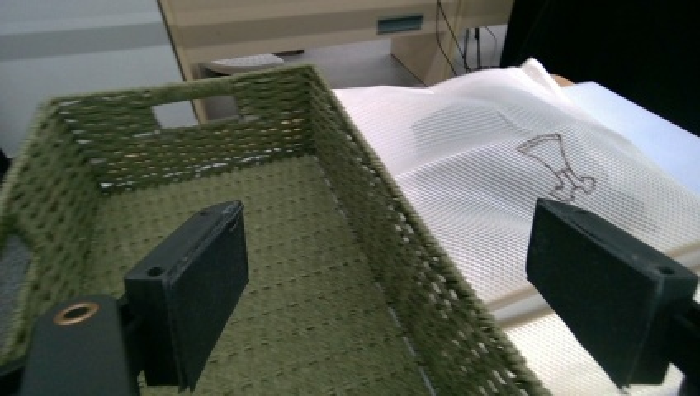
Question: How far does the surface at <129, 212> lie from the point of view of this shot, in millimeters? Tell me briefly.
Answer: The depth of the surface at <129, 212> is 382 mm.

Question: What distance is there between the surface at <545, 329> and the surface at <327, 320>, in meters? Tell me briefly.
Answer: The real-world distance between the surface at <545, 329> and the surface at <327, 320> is approximately 0.180 m.

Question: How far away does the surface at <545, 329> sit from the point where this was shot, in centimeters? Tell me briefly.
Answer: The surface at <545, 329> sits 29.3 cm from the camera.

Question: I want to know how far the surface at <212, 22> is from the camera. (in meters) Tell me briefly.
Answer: From where the picture was taken, the surface at <212, 22> is about 1.285 m away.

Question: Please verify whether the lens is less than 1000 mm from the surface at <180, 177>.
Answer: yes

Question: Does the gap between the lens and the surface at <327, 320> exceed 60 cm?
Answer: no

